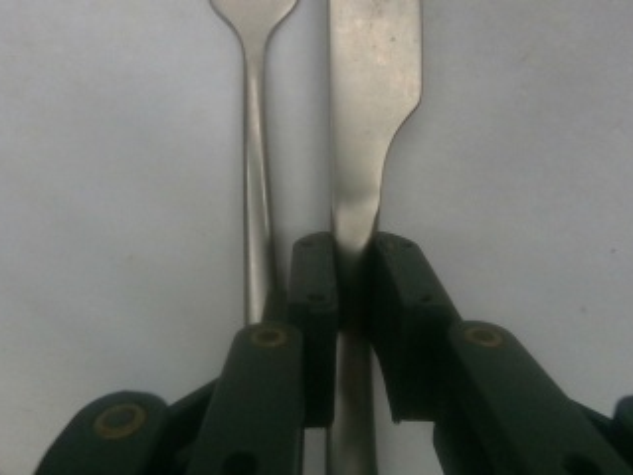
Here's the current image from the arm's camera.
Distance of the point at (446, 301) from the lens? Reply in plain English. 71 millimetres or so.
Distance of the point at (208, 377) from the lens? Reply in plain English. 120 millimetres or so.
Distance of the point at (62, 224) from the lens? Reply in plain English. 111 millimetres or so.
